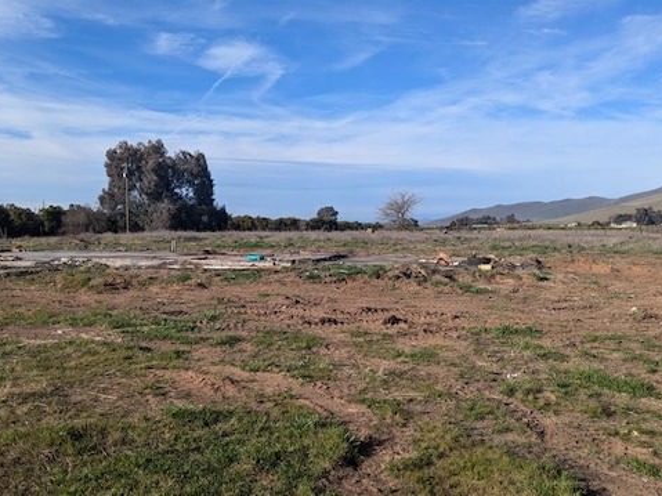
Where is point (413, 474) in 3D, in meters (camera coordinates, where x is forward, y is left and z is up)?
(4.49, -0.58, -1.60)

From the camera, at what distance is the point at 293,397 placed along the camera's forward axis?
20.6ft

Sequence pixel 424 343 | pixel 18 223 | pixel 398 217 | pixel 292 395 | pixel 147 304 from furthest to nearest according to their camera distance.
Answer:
pixel 398 217
pixel 18 223
pixel 147 304
pixel 424 343
pixel 292 395

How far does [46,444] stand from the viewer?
15.6 ft

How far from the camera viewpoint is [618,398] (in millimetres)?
6475

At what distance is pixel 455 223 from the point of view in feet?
248

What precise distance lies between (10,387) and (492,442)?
4675mm

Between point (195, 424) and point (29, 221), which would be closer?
point (195, 424)

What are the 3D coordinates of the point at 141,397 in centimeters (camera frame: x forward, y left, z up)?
(616, 187, -147)

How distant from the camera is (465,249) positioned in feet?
107

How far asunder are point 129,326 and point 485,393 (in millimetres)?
6111

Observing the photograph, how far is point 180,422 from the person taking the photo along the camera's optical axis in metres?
5.36

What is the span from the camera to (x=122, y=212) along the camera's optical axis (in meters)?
63.8

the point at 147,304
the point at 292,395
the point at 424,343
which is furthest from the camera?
the point at 147,304

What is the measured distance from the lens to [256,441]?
4.96 m

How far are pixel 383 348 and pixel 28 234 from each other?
152 feet

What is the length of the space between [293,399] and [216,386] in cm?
94

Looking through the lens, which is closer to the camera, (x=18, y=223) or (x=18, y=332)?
(x=18, y=332)

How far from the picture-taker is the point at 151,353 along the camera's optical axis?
8225 millimetres

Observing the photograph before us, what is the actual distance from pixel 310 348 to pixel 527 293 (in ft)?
27.4

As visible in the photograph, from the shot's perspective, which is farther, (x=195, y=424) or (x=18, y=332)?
(x=18, y=332)

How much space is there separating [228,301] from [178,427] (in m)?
8.27

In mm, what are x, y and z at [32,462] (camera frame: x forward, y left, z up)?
(4454, 2145, -1540)
